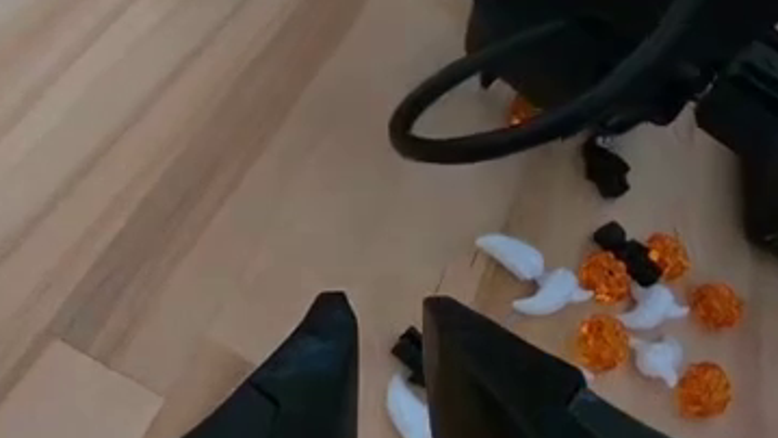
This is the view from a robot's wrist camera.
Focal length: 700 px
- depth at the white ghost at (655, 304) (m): 0.315
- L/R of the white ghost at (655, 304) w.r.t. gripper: right
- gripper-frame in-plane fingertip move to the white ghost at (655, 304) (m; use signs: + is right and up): 0.131, -0.091
